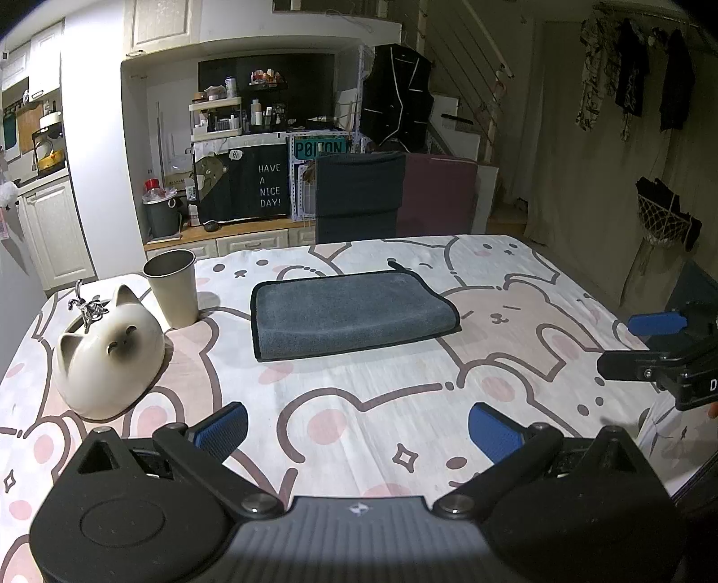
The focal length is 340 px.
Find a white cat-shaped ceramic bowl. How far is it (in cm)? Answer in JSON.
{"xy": [106, 367], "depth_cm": 30.9}
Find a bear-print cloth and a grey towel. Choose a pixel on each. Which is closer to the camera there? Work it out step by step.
Bear-print cloth: at (377, 422), depth ≈ 37.3 cm
Grey towel: at (300, 318), depth ≈ 49.5 cm
Compare the depths: 37.3 < 49.5
Closer to the camera: bear-print cloth
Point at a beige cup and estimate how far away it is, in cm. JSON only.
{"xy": [175, 300], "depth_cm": 44.4}
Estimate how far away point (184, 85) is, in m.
1.63
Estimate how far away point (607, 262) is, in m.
2.13
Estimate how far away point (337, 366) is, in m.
0.44
